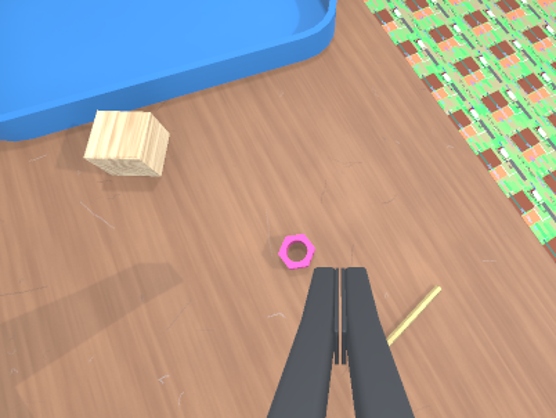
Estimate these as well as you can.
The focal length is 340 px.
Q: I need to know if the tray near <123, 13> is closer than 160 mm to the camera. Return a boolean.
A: false
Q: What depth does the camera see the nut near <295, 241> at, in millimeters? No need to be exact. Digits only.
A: 215
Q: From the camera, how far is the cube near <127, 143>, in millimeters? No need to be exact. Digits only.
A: 216
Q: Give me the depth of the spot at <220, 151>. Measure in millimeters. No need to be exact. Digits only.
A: 243
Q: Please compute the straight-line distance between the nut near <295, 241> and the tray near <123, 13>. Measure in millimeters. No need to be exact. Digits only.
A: 227
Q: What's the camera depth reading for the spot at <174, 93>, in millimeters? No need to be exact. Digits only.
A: 254
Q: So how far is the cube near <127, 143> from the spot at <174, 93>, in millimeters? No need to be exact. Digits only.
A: 59
